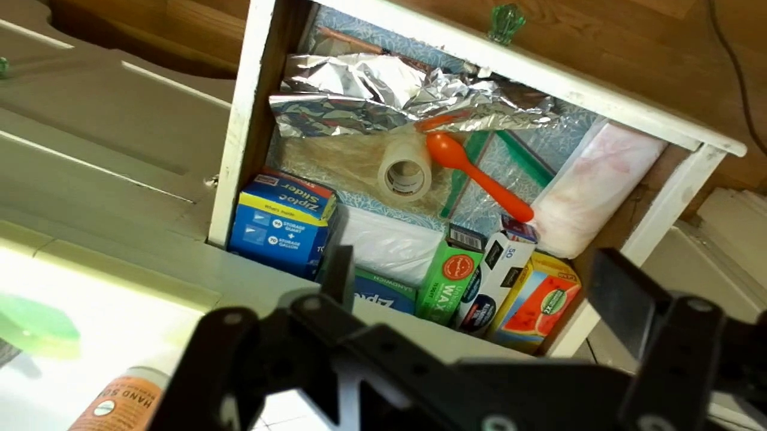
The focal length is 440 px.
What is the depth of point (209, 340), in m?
0.099
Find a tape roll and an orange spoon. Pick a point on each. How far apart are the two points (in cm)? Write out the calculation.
Tape roll: pixel (405, 163), depth ≈ 49.1 cm
Orange spoon: pixel (446, 150), depth ≈ 47.4 cm
Gap in the image plane ≈ 4.4 cm
Depth gap = 49.1 - 47.4 = 1.7 cm
Total distance = sqrt(gap in the image plane^2 + depth gap^2) = sqrt(4.4^2 + 1.7^2) = 4.7 cm
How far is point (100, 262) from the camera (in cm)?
39.4
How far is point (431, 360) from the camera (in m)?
0.087
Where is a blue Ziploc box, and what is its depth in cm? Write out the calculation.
Pixel: (286, 217)
Edge pixels: (237, 205), (328, 237)
Span in the image = sqrt((328 - 237)^2 + (237 - 205)^2) = 96 px
Actual span ≈ 10.5 cm
Distance = focal length * actual span / span in the image = 440 * 10.5 / 96 = 48.1 cm
